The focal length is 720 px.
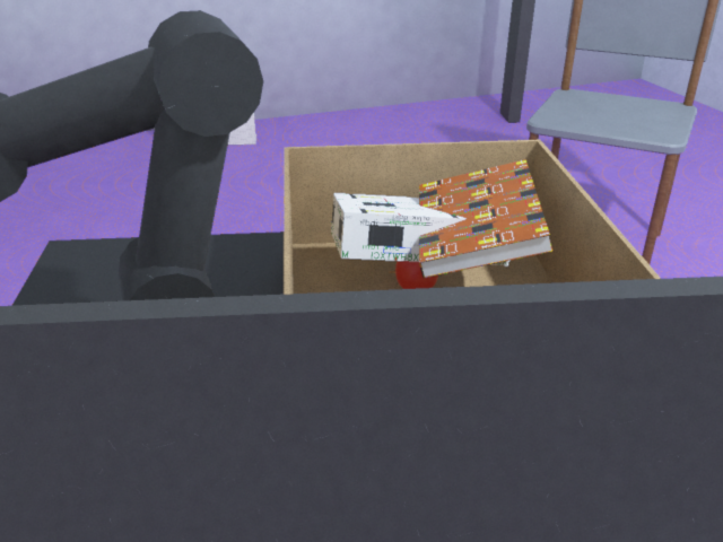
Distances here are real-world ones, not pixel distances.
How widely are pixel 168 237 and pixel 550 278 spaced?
57.9 centimetres

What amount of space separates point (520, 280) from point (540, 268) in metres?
0.05

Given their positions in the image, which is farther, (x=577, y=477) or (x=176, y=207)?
(x=176, y=207)

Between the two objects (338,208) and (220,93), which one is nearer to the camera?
(220,93)

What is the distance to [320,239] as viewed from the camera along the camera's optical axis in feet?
3.92

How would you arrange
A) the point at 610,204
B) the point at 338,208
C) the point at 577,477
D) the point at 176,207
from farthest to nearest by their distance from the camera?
the point at 610,204 → the point at 338,208 → the point at 176,207 → the point at 577,477

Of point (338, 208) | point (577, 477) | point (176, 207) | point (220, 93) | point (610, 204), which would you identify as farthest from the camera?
point (610, 204)

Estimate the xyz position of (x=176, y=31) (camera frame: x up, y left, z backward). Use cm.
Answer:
(25.2, 19.4, -75.1)

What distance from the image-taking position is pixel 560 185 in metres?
1.05

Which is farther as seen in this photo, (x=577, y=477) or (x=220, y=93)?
(x=220, y=93)

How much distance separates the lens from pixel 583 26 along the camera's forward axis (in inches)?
92.58

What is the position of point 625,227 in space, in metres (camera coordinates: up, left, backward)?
(0.154, -0.929, -2.605)

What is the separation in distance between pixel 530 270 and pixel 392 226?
0.939ft

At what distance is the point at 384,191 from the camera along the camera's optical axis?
3.808ft

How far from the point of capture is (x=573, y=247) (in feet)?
3.31

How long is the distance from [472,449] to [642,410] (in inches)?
4.38

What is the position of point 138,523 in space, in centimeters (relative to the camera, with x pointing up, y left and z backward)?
(-17.2, 15.2, -48.6)

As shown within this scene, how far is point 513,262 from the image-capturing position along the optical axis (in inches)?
45.24

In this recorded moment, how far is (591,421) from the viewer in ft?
1.57

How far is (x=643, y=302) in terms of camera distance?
1.419ft

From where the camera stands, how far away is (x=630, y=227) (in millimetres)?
2605

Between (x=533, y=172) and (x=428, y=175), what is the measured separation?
0.17 m

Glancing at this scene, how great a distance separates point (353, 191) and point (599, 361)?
0.74m
